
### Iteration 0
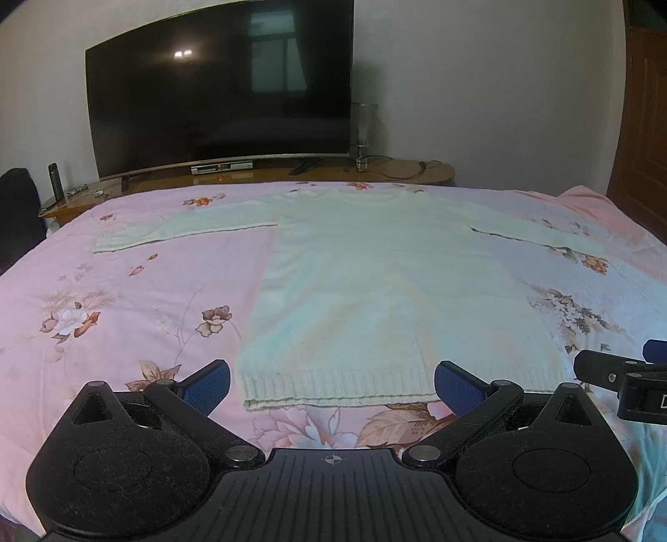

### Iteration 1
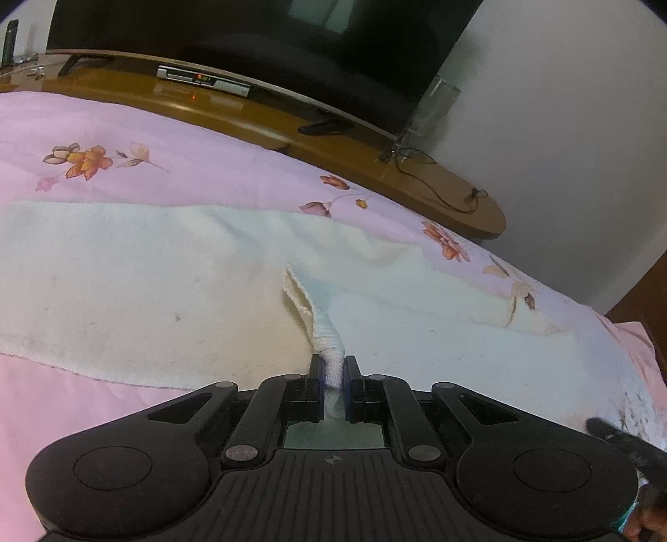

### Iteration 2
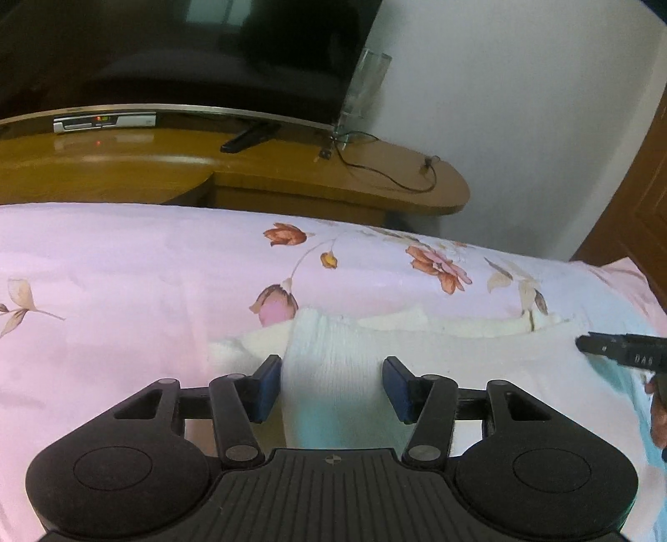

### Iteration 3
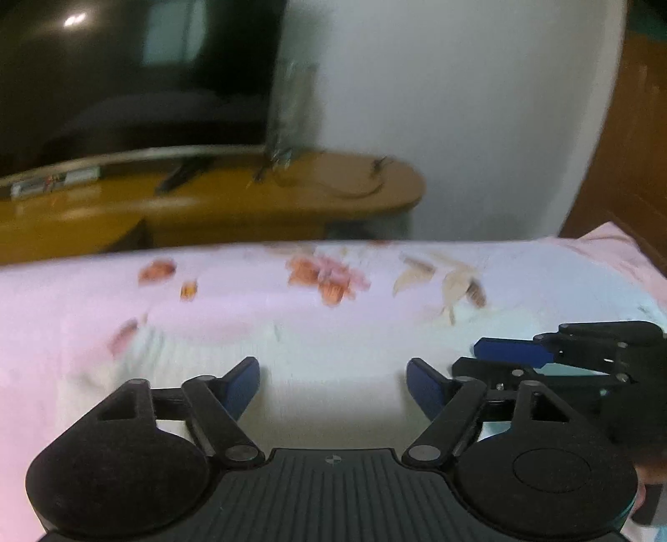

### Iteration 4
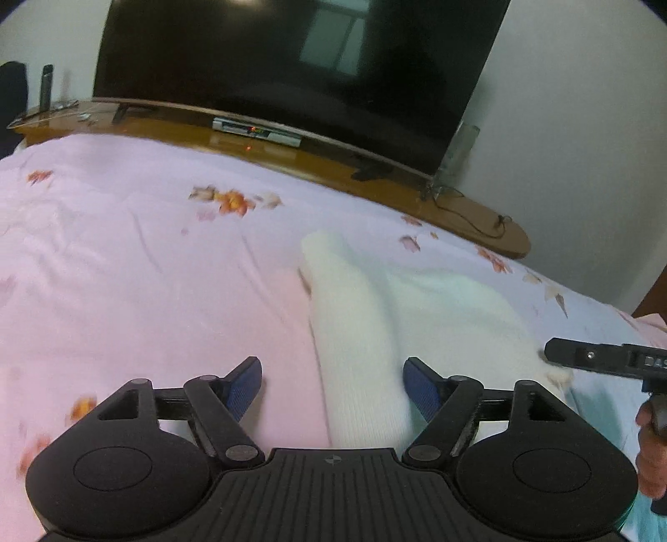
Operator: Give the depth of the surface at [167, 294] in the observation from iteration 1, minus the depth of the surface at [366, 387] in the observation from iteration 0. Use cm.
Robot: -11.8
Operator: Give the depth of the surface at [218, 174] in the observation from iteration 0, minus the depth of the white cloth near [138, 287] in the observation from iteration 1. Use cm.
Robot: 102.1
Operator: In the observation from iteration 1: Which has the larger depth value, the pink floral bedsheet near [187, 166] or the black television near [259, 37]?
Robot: black television
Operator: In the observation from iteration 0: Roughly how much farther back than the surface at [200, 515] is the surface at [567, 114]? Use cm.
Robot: 111.8
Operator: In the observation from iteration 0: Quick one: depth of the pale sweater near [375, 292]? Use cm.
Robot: 39.3
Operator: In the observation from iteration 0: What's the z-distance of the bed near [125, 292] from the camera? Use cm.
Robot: 37.9
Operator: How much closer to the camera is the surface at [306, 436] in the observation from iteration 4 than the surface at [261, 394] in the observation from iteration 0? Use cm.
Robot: 11.3
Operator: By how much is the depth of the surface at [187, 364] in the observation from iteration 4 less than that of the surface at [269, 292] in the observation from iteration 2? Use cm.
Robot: 3.7
